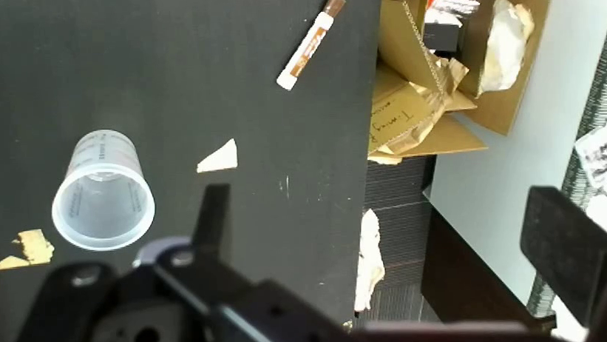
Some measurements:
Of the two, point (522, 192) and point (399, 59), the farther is point (522, 192).
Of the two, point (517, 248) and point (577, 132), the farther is point (517, 248).
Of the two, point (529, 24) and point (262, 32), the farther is point (529, 24).
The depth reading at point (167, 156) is sixty-three centimetres.
